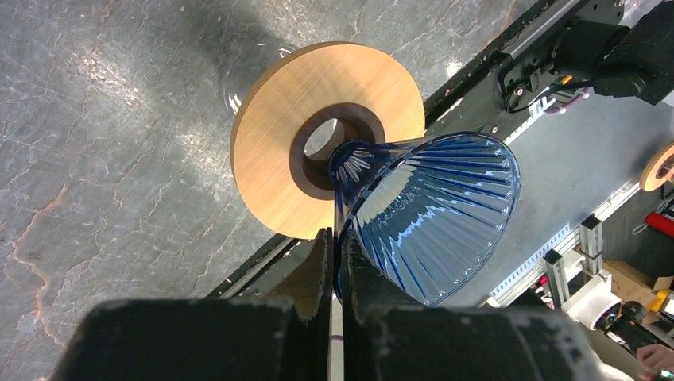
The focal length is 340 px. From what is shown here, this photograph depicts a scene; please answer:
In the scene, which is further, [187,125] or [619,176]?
[619,176]

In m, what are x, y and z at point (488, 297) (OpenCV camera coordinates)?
(0.308, 0.224, 0.721)

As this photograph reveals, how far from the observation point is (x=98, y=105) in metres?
0.26

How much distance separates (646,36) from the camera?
13.20 inches

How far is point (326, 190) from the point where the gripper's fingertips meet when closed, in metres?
0.06

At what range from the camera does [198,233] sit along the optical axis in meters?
0.35

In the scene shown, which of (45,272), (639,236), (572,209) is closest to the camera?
(45,272)

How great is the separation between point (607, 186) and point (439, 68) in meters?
0.57

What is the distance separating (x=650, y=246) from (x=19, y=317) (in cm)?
493.6

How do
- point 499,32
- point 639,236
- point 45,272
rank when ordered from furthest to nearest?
point 639,236, point 499,32, point 45,272

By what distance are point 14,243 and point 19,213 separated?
0.095 ft

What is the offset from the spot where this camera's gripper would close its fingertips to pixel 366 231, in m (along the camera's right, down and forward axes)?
(0.014, 0.002, 0.029)

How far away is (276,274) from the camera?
16.72 inches

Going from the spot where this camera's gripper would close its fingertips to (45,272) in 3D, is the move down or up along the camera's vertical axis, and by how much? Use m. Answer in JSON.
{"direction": "down", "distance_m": 0.054}

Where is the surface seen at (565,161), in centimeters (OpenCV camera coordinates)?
(38.8, -5.2, 59.2)

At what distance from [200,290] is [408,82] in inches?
12.93

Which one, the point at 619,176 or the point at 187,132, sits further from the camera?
the point at 619,176

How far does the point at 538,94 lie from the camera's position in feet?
1.52

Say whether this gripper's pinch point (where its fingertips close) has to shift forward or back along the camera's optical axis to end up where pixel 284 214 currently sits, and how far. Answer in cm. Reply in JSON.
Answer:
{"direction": "forward", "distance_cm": 5.3}

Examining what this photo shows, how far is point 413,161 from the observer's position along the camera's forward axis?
166 mm

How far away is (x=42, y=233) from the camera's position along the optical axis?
0.935 ft

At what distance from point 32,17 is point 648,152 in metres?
0.98

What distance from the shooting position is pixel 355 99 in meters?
0.19

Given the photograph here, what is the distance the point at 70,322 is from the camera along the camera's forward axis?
337 millimetres

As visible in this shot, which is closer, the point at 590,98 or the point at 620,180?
the point at 590,98

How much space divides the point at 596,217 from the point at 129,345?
93.1cm

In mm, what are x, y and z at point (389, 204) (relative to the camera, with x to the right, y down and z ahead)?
(24, 7, 179)
